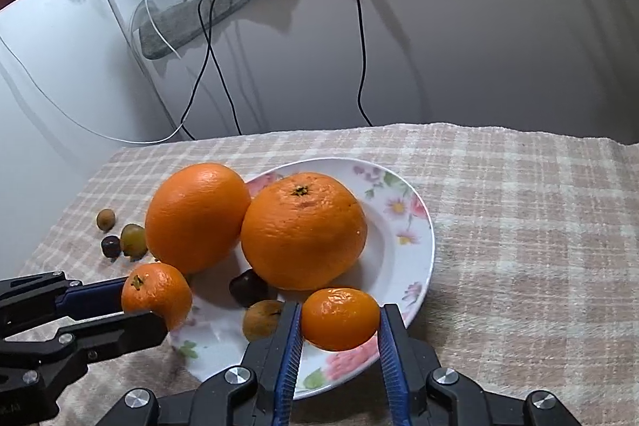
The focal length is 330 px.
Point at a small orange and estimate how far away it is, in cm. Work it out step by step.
Pixel: (338, 317)
Edges: (340, 287), (340, 350)
Size in the image = 350 - 287 = 63 px
True size: about 2.2 cm
Depth = focal length * true size / size in the image = 330 * 2.2 / 63 = 11.5 cm
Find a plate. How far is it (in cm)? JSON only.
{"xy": [392, 269], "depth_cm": 18.3}
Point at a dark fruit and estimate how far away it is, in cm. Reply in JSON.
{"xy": [248, 288], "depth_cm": 19.6}
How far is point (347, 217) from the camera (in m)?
0.179
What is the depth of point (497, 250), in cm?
19.3
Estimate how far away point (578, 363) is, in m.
0.129
